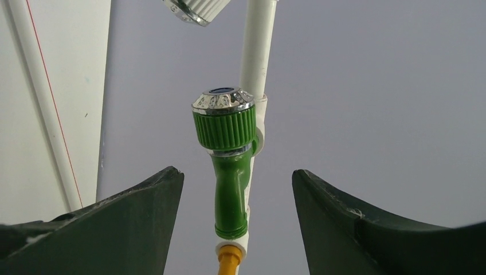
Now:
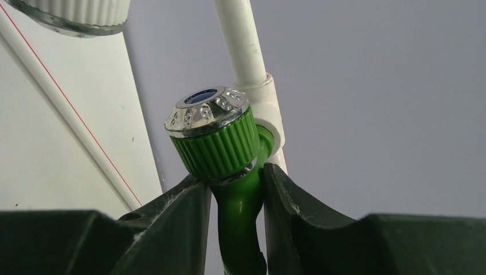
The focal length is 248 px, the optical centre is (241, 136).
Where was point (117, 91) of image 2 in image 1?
[86, 62]
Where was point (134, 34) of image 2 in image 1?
[122, 14]
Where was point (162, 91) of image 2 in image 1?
[132, 78]
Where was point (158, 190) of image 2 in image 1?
[94, 176]
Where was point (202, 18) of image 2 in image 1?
[193, 25]
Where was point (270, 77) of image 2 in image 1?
[265, 97]
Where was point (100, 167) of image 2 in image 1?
[45, 131]
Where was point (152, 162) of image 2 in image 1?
[98, 144]
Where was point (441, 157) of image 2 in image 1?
hidden
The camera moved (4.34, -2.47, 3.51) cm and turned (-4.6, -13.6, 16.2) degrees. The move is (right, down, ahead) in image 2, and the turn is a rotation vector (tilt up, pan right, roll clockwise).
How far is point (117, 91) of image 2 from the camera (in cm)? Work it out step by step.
Same point in image 1: (86, 62)
Lens distortion: small
Corrected for the turn = (86, 62) rotated by (4.6, 13.6, -16.2) degrees = (141, 84)
Disparity in x = 141 - 117 = 24 px
Pixels from centre = 141 - 241 = -100 px
Depth = (focal length * move right - pixels from centre * move ahead) / disparity = (248 * 4.34 - (-100) * 3.51) / 24 = (1076.32 - (-351)) / 24 = 1427.32 / 24 = 59.5 cm
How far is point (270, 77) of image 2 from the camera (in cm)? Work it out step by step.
Same point in image 1: (265, 97)
Lens distortion: small
Corrected for the turn = (265, 97) rotated by (4.6, 13.6, -16.2) degrees = (311, 60)
Disparity in x = 311 - 270 = 41 px
Pixels from centre = 311 - 241 = 70 px
Depth = (focal length * move right - pixels from centre * move ahead) / disparity = (248 * 4.34 - 70 * 3.51) / 41 = (1076.32 - 245.7) / 41 = 830.62 / 41 = 20.3 cm
